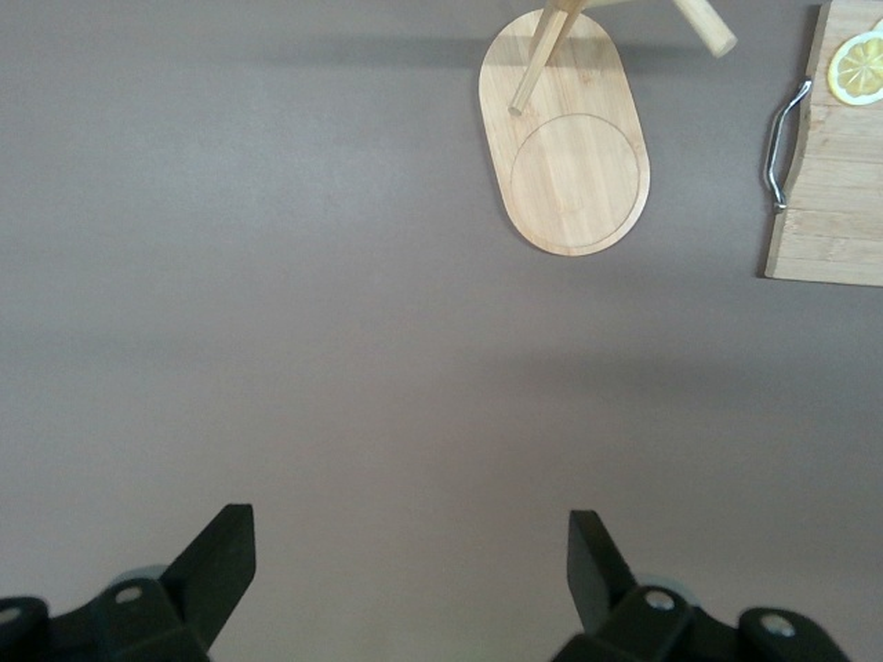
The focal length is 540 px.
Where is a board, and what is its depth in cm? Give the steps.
Position in the image: (571, 164)
Edge pixels: (491, 150), (636, 114)
Apparent span = sqrt((636 - 491)**2 + (150 - 114)**2) = 149 px
Actual span ~ 13.5 cm
Depth = focal length * actual span / apparent span = 540 * 13.5 / 149 = 48.9 cm
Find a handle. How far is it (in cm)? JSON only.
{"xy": [780, 203], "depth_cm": 49.1}
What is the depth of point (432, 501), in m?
0.581
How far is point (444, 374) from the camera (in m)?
0.549
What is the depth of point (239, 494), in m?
0.586
